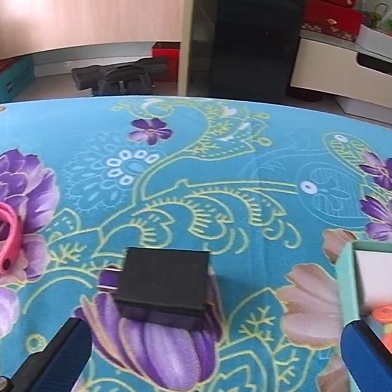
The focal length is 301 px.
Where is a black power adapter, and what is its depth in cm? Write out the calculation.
Pixel: (164, 283)
Edge pixels: (157, 325), (161, 249)
Size in the image = sqrt((161 - 157)^2 + (325 - 249)^2) = 76 px
Physical size ≈ 4.4 cm
Depth = focal length * physical size / size in the image = 301 * 4.4 / 76 = 17.4 cm
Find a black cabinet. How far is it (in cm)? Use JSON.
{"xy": [257, 20], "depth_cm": 89.5}
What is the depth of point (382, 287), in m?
0.167
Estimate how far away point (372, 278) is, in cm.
17.1
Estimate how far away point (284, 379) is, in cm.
15.4
